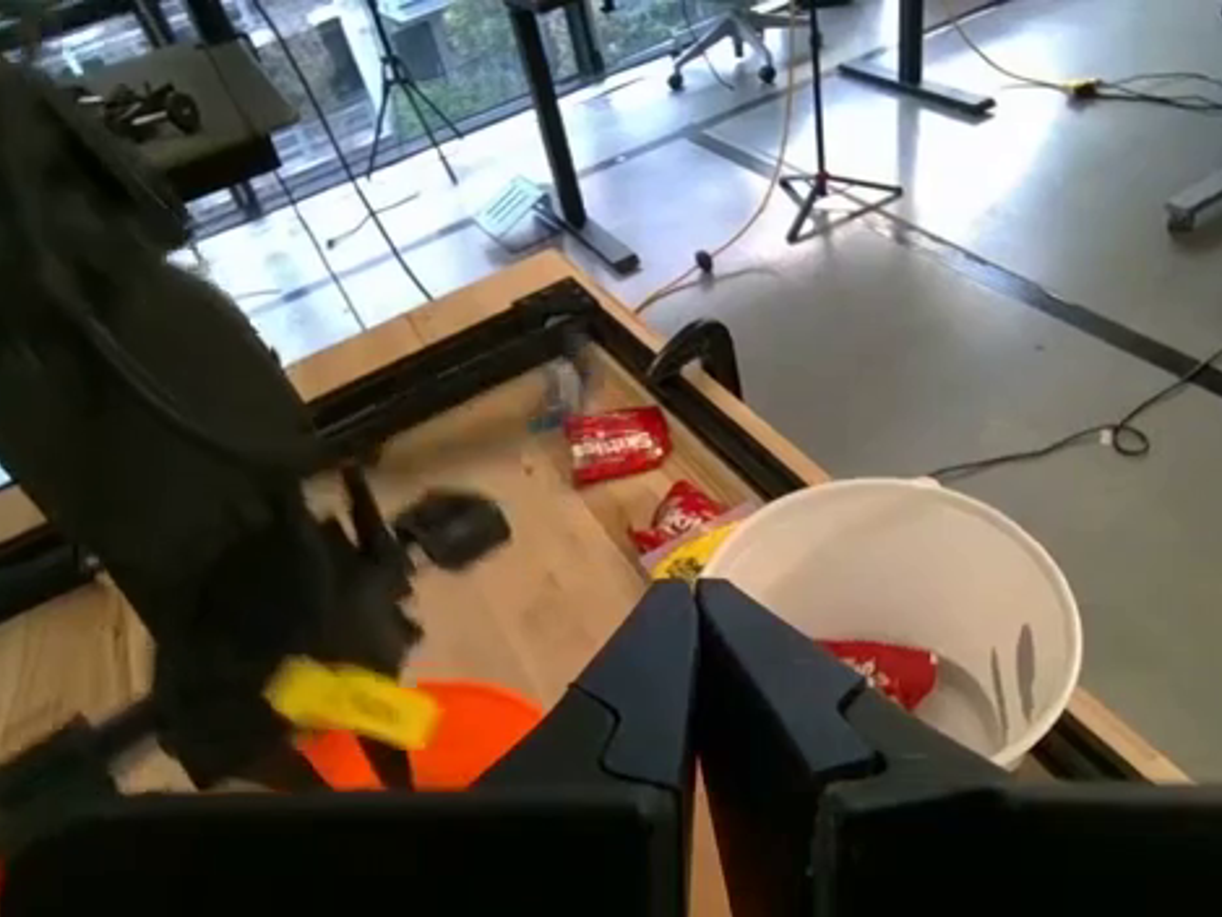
(1) where is the red candy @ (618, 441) relative to the camera? answer as x, y, z in inches, using x right, y up, z backward.
Solution: (0.0, 0.7, -23.7)
